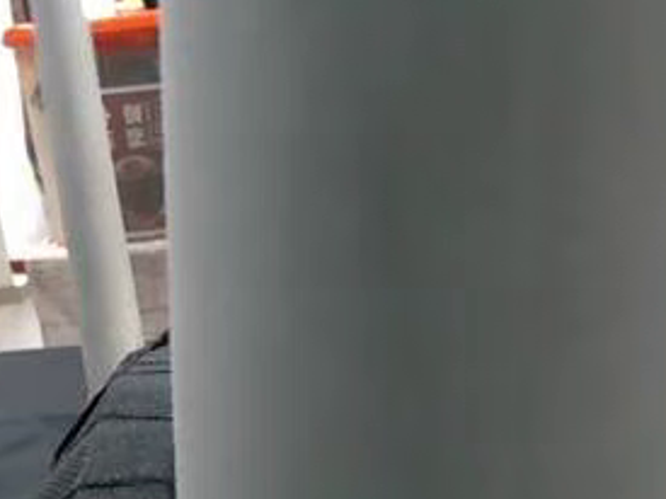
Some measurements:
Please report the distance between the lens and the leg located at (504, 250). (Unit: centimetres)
5.4cm
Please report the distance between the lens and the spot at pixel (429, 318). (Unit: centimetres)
5.5cm
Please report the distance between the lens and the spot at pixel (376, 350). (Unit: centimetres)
5.6cm
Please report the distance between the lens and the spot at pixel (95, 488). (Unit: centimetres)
6.9cm
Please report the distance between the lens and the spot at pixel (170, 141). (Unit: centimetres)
6.2cm
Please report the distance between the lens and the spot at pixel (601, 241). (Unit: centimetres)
5.4cm
